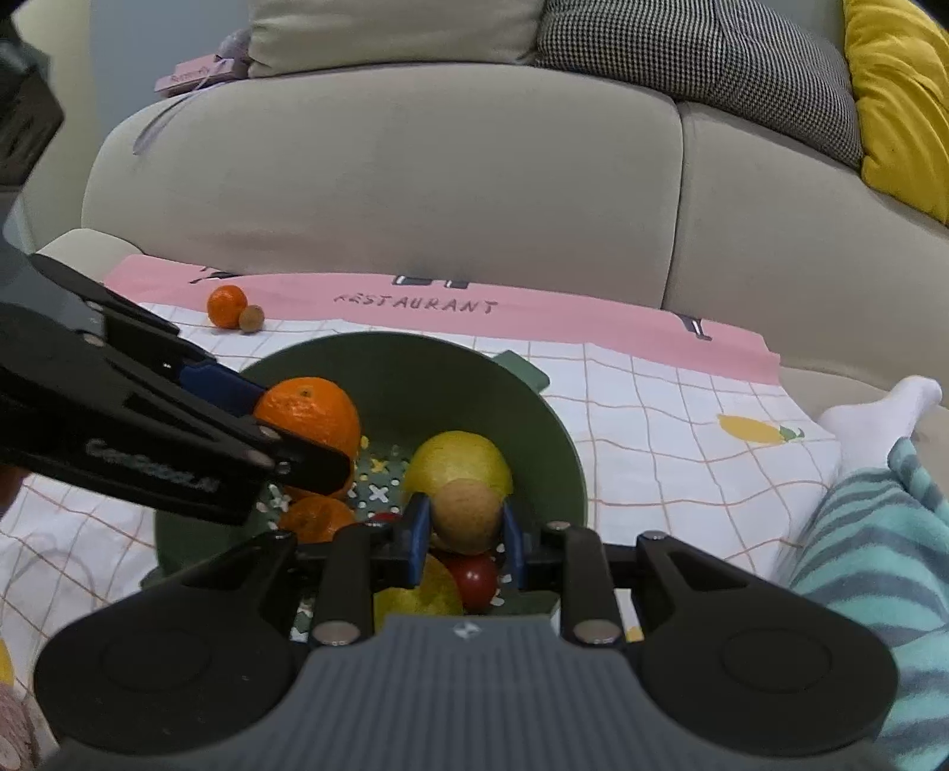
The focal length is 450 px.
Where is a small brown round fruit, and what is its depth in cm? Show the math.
Position in the image: (466, 507)
Opposite edges: (462, 553), (468, 479)
Apparent span = √((468 - 462)² + (553 - 479)²) = 74 px
Physical span ≈ 2.4 cm
Depth = focal length · physical span / apparent span = 450 · 2.4 / 74 = 14.6 cm
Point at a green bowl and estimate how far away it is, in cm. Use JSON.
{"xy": [413, 386], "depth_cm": 26.8}
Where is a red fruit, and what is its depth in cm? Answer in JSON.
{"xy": [475, 574], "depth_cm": 20.9}
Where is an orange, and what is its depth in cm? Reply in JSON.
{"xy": [225, 303], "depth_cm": 38.6}
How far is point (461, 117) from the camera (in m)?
0.439
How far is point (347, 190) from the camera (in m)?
0.476
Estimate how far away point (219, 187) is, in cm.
49.0
